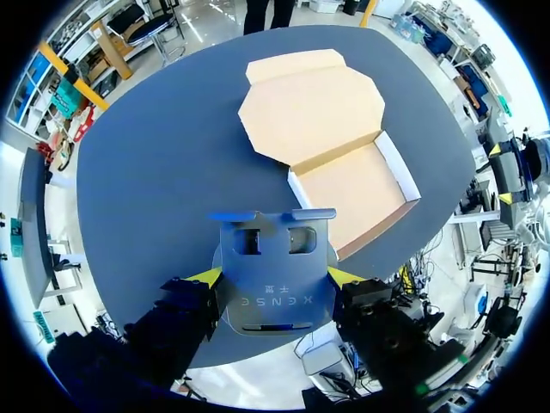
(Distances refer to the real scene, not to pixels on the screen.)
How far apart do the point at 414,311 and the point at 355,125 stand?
108.2 cm

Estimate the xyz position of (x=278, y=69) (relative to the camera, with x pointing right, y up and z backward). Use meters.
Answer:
(0.002, 0.202, -0.223)

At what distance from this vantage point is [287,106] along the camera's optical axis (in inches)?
9.11

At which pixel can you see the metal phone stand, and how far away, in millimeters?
(275,276), 90 millimeters

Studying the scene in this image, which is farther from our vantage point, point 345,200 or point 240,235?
point 345,200

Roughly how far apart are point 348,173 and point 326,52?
0.744ft

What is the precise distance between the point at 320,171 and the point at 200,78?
0.33m

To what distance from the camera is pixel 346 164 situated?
0.950 feet

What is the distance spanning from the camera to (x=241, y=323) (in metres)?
0.09

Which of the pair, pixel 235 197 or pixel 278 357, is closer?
pixel 235 197

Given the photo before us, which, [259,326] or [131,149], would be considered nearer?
[259,326]

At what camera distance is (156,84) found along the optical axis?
1.016 ft

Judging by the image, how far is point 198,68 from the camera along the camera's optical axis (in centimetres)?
31.8

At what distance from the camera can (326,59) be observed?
23.5 cm

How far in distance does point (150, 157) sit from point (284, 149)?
256 mm

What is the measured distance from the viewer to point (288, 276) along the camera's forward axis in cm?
9.0

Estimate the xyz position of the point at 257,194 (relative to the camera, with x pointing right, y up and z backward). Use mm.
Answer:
(-29, 11, -278)

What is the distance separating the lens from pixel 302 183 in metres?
0.28
